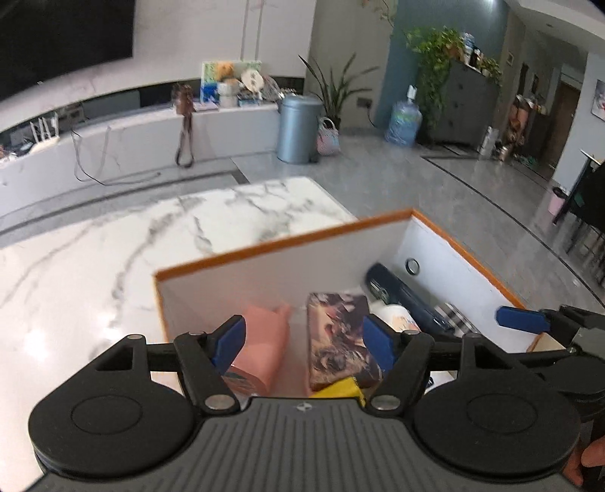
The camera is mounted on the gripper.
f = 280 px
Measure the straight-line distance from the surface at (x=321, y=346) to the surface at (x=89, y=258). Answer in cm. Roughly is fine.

36

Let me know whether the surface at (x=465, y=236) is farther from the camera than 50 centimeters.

Yes.

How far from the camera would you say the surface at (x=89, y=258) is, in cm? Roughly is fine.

34

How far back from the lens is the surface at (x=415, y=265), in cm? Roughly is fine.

34

